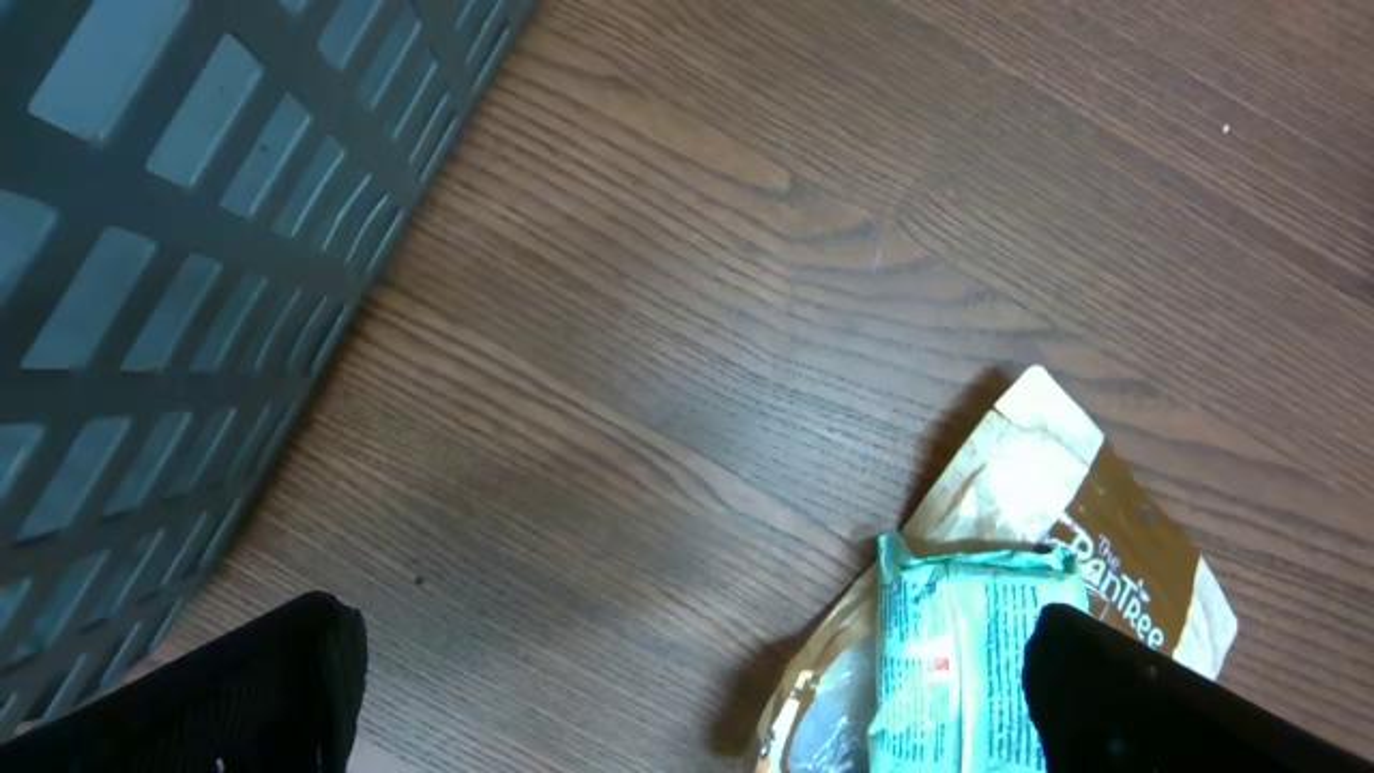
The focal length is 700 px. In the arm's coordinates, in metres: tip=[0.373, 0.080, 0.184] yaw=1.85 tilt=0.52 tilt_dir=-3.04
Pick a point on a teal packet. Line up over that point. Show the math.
Teal packet: at (960, 602)
Where the gripper would land: (640, 494)
Gap right in the picture ≈ 0.114 m
Gap up in the picture ≈ -0.034 m
Picture right, in the arm's axes = (cos(yaw), sin(yaw)) = (cos(1.85), sin(1.85)) = (-0.276, 0.961)
Picture up, in the arm's axes = (-sin(yaw), cos(yaw)) = (-0.961, -0.276)
Move = gap right × picture right + gap up × picture up = 0.114 × (-0.276, 0.961) + (-0.034) × (-0.961, -0.276) = (0.001, 0.119) m
Target = tip + move = (0.373, 0.080) + (0.001, 0.119) = (0.374, 0.199) m
Distance to move = √(0.001² + 0.119²) = 0.119 m
Lined up already (within 0.02 m)? 0.119 ≥ 0.02, so no
